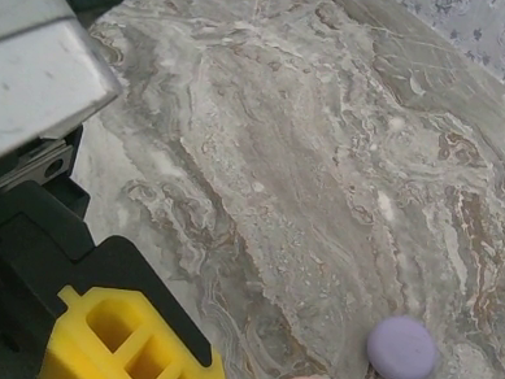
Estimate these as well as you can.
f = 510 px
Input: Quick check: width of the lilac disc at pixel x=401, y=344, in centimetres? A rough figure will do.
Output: 5 centimetres
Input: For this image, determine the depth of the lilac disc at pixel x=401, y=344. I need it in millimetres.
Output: 360 millimetres
